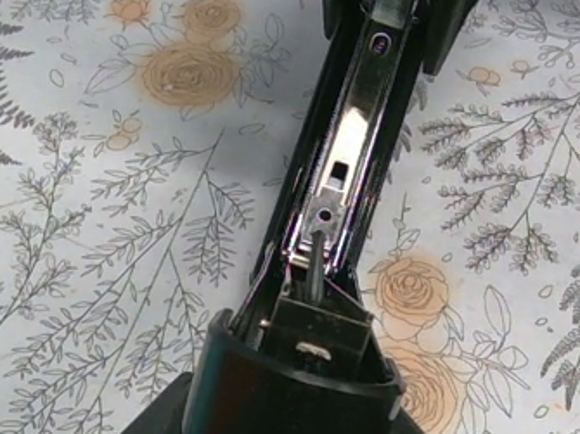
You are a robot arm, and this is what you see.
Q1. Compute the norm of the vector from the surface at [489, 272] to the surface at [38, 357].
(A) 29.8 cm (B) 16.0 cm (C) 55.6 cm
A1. B

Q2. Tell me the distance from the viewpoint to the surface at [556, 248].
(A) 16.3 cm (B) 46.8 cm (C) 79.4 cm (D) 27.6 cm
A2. D

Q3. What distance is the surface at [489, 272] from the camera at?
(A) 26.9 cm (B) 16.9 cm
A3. A

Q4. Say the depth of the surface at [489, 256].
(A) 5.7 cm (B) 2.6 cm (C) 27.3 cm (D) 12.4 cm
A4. C

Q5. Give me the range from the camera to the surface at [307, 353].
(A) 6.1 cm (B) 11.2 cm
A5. B

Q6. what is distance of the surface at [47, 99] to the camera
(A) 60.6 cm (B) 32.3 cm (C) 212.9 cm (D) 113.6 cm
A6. B

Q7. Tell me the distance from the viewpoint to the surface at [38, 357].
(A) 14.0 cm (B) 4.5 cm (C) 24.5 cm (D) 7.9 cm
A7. C

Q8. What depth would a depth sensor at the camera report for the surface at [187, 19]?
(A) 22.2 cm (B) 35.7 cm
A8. B

